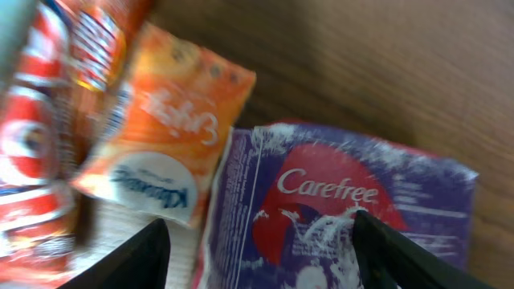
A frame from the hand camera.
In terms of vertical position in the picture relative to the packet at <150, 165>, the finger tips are further down.
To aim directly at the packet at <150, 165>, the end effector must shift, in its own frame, up.
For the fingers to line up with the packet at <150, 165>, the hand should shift 39 millimeters left.
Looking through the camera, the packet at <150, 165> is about 97 millimeters away.
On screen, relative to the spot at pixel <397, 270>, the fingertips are higher.
